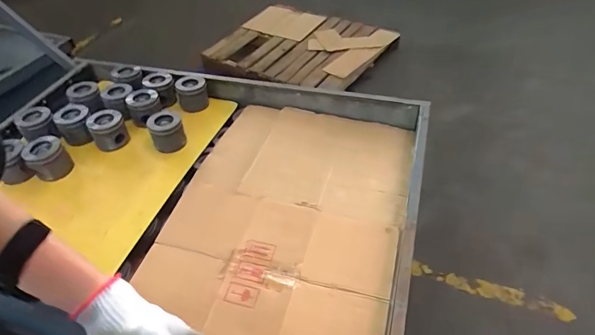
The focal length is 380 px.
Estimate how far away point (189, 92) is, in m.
1.101
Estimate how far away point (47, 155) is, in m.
0.881
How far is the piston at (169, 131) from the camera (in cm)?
98.1
